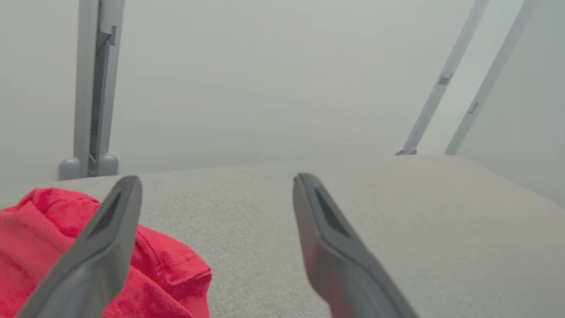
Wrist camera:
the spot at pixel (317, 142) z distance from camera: 1185 mm
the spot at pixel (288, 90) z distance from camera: 977 mm
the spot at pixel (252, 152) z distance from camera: 1036 mm
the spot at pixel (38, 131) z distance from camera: 641 mm
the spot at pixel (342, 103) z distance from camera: 1137 mm
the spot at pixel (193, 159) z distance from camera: 911 mm
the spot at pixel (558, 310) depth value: 422 mm
